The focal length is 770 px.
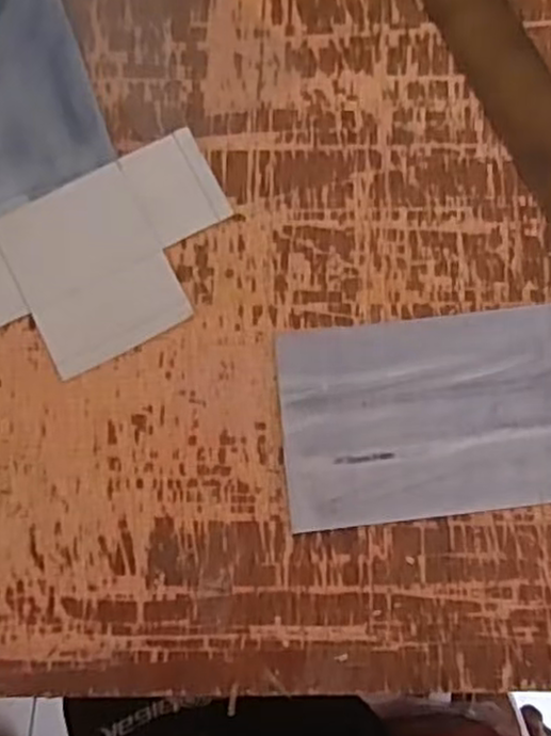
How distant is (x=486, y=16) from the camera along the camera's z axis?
47.3 centimetres

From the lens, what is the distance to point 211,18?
19.63 inches

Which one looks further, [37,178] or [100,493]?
[37,178]

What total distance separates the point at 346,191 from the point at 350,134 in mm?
39

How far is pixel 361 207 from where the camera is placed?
1.451 ft

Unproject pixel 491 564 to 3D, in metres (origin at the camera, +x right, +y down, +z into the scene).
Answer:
(0.108, 0.098, 0.370)

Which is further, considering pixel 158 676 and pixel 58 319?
pixel 58 319

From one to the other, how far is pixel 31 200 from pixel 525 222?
28.1 centimetres

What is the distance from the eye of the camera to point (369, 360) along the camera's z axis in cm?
40.8

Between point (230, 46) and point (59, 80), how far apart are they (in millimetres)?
105

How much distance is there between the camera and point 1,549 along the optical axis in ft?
1.326

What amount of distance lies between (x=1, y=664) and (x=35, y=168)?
0.890 feet

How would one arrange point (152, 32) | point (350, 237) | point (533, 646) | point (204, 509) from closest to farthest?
point (533, 646)
point (204, 509)
point (350, 237)
point (152, 32)

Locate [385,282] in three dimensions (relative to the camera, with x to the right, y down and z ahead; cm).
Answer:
(6.2, -4.7, 42.5)

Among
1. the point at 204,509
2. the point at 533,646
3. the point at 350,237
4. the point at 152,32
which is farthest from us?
the point at 152,32

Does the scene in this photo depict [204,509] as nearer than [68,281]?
Yes

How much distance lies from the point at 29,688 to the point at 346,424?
0.199m

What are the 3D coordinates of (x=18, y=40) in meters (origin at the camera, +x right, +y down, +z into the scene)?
(-0.154, -0.199, 0.499)

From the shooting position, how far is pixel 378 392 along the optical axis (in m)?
0.401

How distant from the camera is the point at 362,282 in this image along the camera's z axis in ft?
1.401

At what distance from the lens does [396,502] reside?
38.4cm

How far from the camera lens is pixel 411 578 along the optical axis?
37.3 centimetres

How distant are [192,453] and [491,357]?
6.51 inches
